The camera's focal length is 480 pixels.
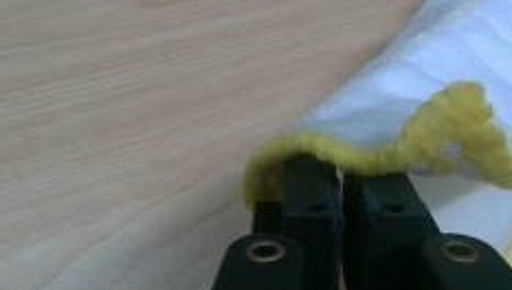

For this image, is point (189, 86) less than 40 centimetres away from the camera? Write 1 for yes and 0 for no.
1
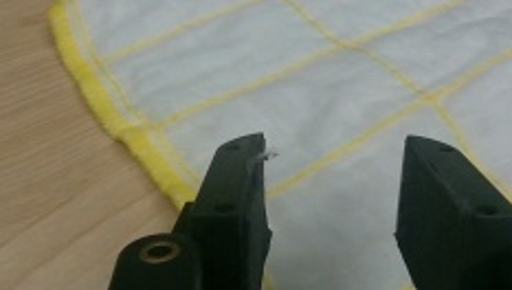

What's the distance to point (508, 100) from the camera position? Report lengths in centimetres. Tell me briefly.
17.6 centimetres from the camera.
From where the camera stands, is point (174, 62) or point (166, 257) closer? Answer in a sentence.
It looks like point (166, 257) is nearer.
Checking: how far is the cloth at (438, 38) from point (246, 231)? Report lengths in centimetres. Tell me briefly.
Estimated: 15.5 centimetres.
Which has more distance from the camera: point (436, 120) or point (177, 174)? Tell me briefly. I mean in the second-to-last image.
Point (177, 174), by depth.
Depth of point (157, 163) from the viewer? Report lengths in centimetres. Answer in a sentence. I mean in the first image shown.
It's about 16.6 centimetres away.
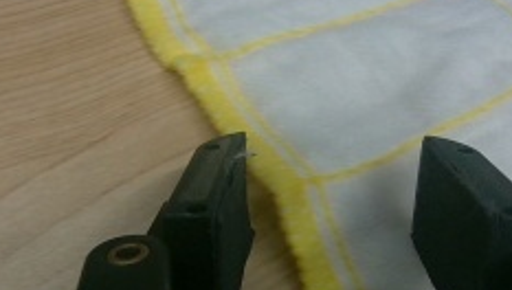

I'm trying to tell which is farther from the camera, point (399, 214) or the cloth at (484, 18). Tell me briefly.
Looks like the cloth at (484, 18).
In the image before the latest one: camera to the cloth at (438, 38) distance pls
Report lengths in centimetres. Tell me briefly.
Close to 19.7 centimetres.
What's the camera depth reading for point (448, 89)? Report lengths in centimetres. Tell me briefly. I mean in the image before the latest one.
Close to 17.9 centimetres.
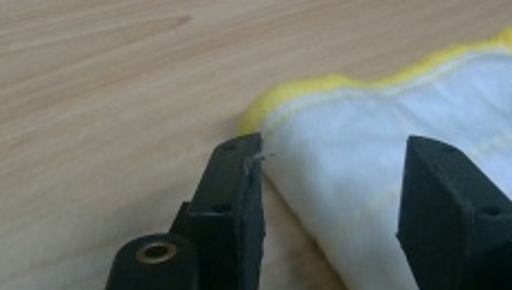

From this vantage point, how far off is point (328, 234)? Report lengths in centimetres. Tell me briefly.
Approximately 12.3 centimetres.
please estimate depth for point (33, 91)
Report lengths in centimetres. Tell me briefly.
15.1 centimetres or so.
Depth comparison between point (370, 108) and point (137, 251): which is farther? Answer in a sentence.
Point (370, 108) sits farther back.
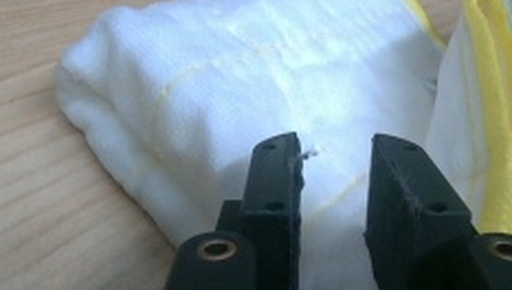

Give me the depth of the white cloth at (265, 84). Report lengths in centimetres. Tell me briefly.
Approximately 13.2 centimetres.
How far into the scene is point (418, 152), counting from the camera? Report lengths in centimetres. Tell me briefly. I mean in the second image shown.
9.0 centimetres from the camera.
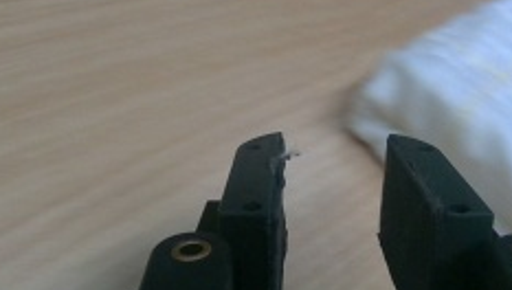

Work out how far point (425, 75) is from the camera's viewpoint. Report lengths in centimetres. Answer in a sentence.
It's about 16.1 centimetres away.
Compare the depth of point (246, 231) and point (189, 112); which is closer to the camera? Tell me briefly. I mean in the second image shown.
point (246, 231)
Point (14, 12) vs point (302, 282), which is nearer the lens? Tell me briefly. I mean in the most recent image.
Point (302, 282), it seems.
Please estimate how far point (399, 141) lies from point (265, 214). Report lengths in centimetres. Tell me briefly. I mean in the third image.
Roughly 3.9 centimetres in a straight line.
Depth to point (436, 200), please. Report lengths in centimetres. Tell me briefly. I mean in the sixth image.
Approximately 7.5 centimetres.
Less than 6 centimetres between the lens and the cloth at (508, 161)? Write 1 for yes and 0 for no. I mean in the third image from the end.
0
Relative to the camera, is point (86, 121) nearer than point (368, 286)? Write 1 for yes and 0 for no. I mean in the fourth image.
0
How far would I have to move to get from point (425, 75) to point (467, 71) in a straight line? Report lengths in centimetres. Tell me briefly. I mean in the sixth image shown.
2.1 centimetres or so.
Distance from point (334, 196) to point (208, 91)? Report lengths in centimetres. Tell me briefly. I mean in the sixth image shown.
About 6.3 centimetres apart.
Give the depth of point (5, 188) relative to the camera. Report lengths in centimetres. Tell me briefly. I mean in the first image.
Maybe 15.8 centimetres.
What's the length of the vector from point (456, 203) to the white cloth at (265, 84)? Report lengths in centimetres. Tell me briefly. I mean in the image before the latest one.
Roughly 7.1 centimetres in a straight line.
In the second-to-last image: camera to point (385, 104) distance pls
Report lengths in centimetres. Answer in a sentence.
I'd estimate 14.4 centimetres.
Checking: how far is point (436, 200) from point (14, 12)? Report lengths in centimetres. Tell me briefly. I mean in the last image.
Somewhere around 18.2 centimetres.
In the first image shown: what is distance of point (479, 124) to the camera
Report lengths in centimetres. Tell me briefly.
Depth: 8.2 centimetres.
